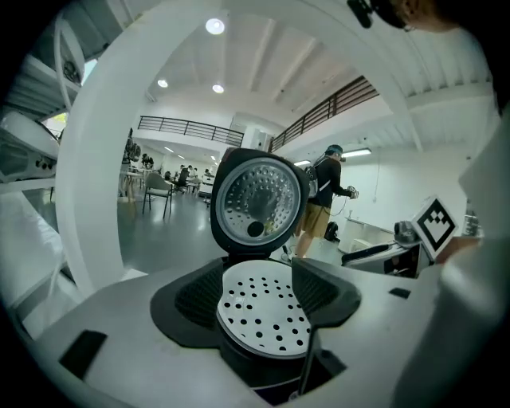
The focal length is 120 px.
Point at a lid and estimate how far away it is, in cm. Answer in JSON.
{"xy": [260, 198], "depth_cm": 29.3}
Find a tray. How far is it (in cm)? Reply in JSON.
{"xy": [263, 311], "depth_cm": 18.7}
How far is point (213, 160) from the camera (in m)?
5.397
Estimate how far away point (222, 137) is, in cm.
509.9
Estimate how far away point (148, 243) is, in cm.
117.9
